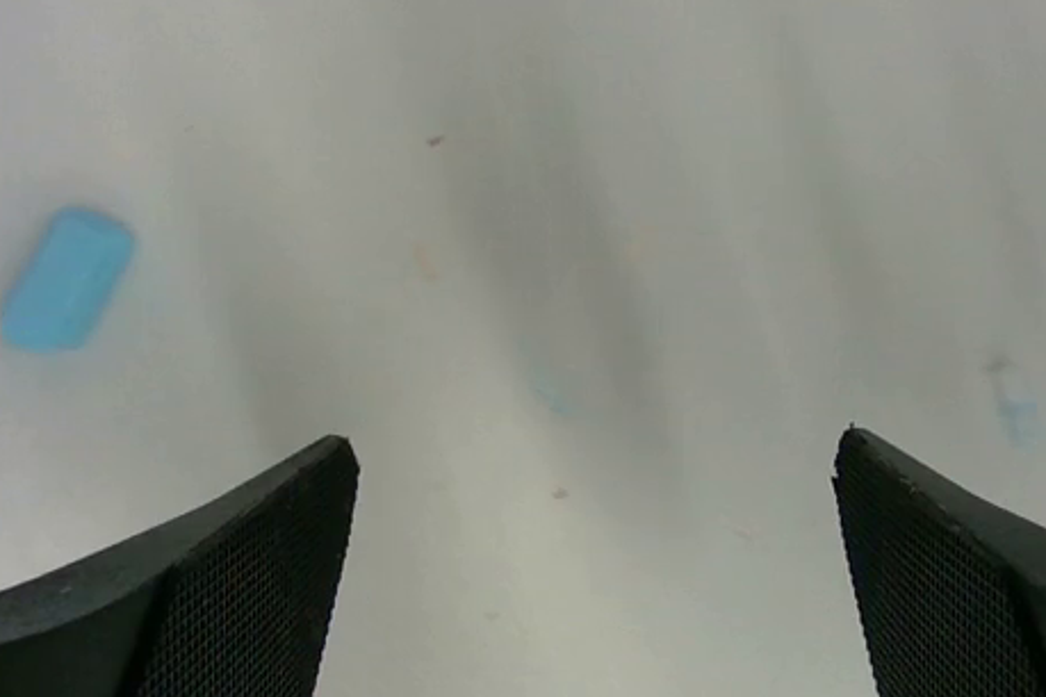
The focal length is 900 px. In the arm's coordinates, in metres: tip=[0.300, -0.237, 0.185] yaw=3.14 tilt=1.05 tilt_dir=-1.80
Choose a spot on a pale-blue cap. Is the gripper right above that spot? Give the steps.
Pale-blue cap: pixel (67, 279)
Where the gripper would land: (412, 455)
Offset right in the image ~ -0.106 m
Offset up in the image ~ 0.052 m
Image right, in the arm's axes = (cos(yaw), sin(yaw)) = (cos(3.14), sin(3.14)) = (-1.000, 0.002)
Image up, in the arm's axes = (-sin(yaw), cos(yaw)) = (-0.002, -1.000)
Move = offset right * image right + offset up * image up = -0.106 * (-1.000, 0.002) + 0.052 * (-0.002, -1.000) = (0.106, -0.052) m
Target = tip + move = (0.300, -0.237) + (0.106, -0.052) = (0.406, -0.289) m
Distance to move = sqrt(0.106**2 + (-0.052)**2) = 0.118 m
Lined up (within 0.02 m)? 0.118 >= 0.02, so no
